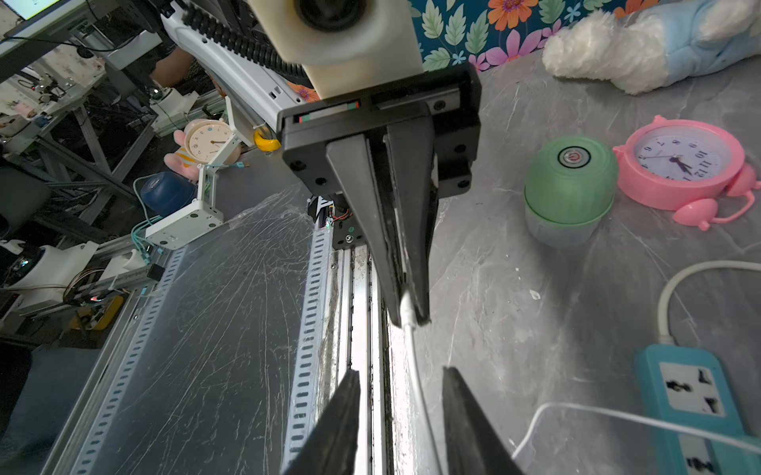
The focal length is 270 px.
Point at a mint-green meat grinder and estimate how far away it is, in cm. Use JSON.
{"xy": [571, 185], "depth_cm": 26.4}
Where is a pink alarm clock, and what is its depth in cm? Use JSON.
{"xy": [683, 160], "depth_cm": 31.5}
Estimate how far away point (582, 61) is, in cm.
36.5
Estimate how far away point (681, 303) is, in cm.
27.6
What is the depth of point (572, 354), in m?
0.285
